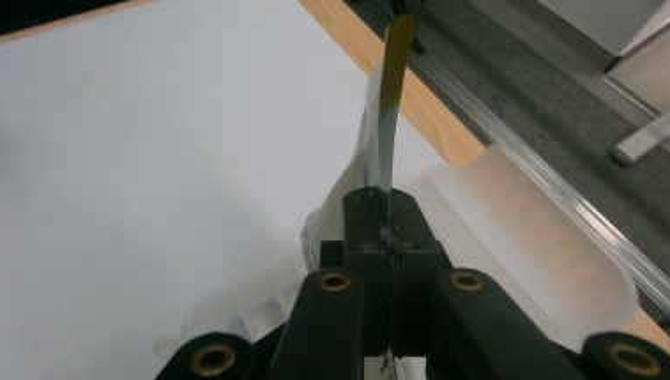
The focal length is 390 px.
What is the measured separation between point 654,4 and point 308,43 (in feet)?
4.304

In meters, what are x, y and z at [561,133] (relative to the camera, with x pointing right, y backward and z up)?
(0.710, -1.189, 0.178)

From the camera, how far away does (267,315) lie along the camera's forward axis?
0.276 meters

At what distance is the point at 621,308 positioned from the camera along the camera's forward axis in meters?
0.210

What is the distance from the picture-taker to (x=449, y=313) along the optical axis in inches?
2.50

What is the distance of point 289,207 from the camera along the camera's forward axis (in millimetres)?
320

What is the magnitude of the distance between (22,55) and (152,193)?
8.62 inches

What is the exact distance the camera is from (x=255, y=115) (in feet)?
1.198

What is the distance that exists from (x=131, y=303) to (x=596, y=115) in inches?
55.95

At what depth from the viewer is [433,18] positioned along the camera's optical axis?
143.9 cm

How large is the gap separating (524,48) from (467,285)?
1.554m

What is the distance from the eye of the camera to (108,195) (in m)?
0.315

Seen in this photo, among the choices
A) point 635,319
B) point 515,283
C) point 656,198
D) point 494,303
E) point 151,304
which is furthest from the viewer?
point 656,198

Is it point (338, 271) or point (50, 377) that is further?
point (50, 377)

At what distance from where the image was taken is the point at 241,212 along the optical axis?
315mm

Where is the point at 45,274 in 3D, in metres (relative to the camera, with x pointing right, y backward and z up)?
(-0.211, -0.280, -0.062)

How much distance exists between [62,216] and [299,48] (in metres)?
0.270

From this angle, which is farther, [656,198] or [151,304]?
[656,198]

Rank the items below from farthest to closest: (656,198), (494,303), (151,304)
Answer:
(656,198), (151,304), (494,303)

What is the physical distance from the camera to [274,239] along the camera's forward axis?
1.001 ft

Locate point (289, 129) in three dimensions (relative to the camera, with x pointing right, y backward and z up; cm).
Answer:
(-4.2, -36.0, 5.6)

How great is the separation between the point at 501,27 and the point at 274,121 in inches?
54.23
